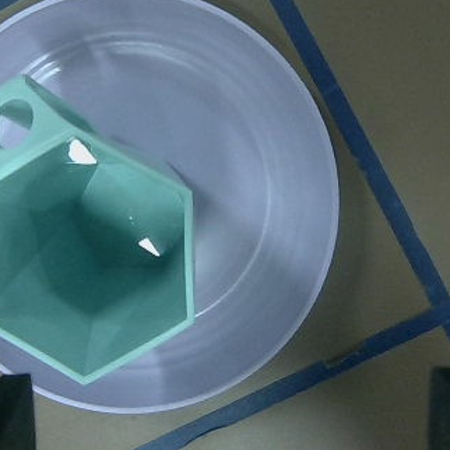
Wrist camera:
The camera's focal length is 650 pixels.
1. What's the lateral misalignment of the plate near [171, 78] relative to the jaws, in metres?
left 0.017 m
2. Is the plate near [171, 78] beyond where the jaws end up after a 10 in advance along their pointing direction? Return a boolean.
false
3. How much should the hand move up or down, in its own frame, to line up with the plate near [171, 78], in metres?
up 0.075 m
